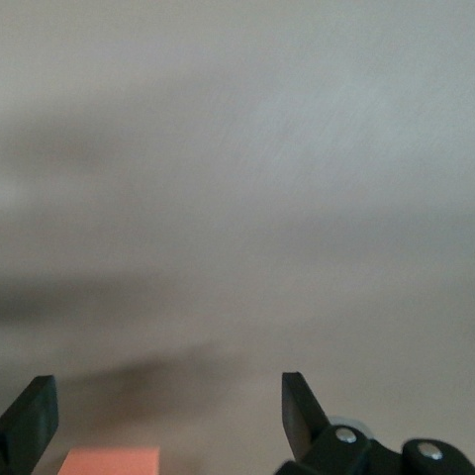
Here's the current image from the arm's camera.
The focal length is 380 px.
<question>How far ahead, along the approach direction, is the orange block from the gripper fingers?
Options: 0.07 m | 0.04 m | 0.02 m</question>
<answer>0.07 m</answer>
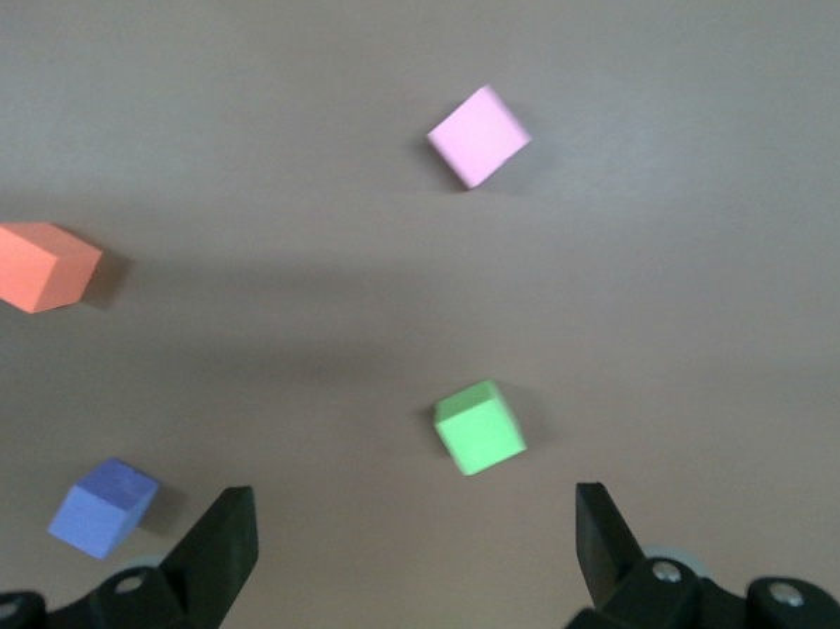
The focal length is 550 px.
<question>How far ahead, along the approach direction, is the green block from the gripper fingers?
Options: 0.33 m | 0.56 m | 1.64 m | 0.96 m</question>
<answer>0.33 m</answer>
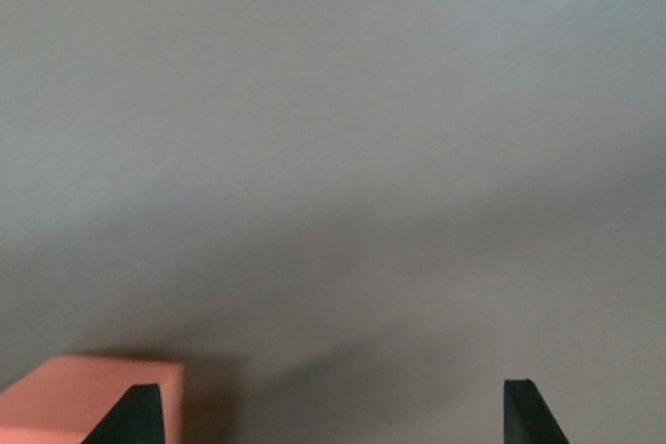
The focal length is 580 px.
<question>How far ahead, along the approach direction, is the orange block from the gripper fingers?
Options: 0.05 m | 0.11 m | 0.03 m</question>
<answer>0.05 m</answer>
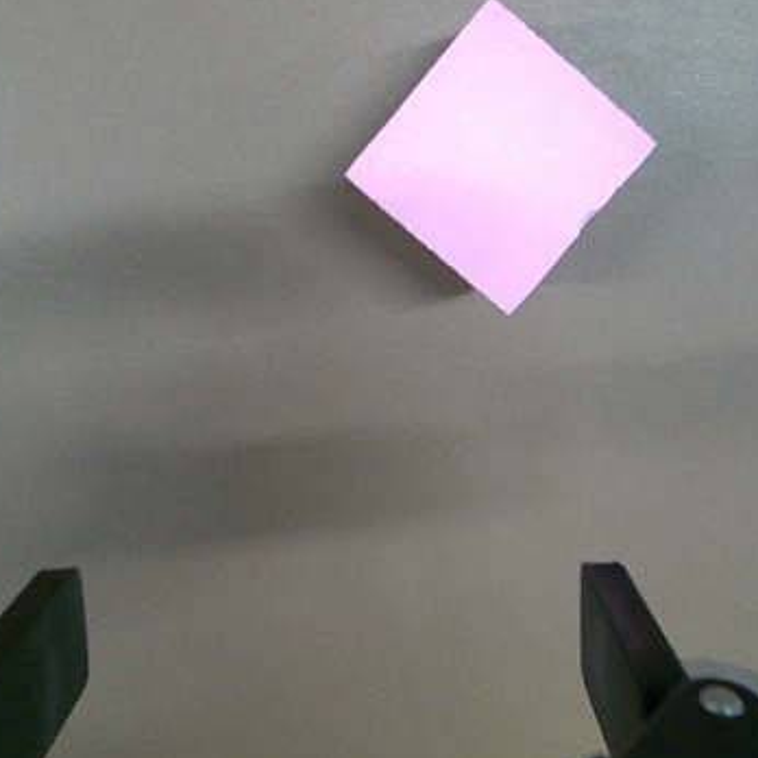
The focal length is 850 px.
<question>How far ahead, along the approach direction, is the light pink block from the gripper fingers?
Options: 0.03 m | 0.07 m</question>
<answer>0.07 m</answer>
